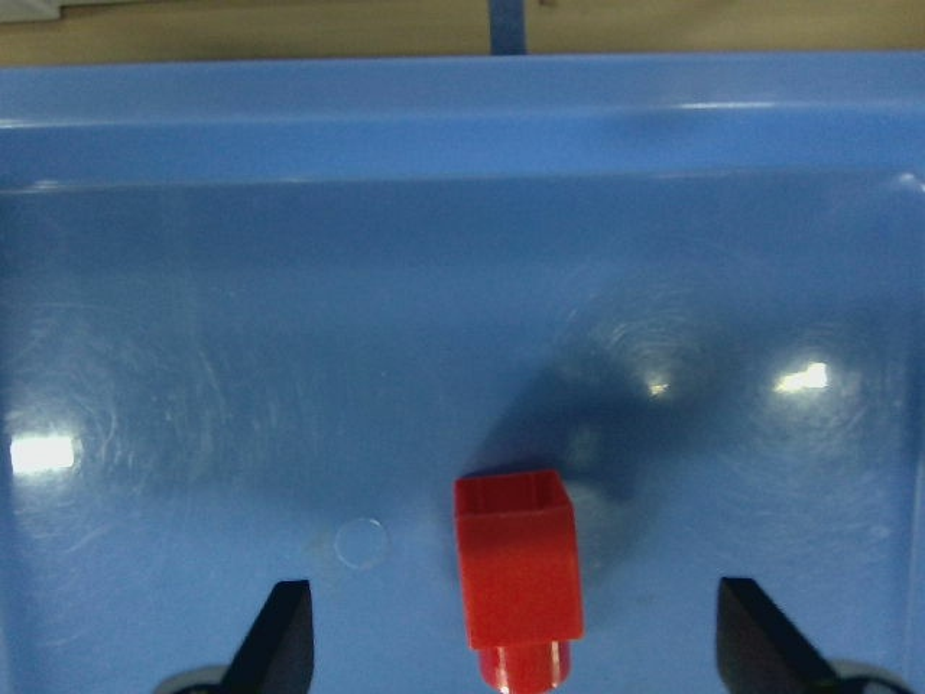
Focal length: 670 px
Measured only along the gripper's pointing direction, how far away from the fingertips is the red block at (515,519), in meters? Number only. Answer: 0.012
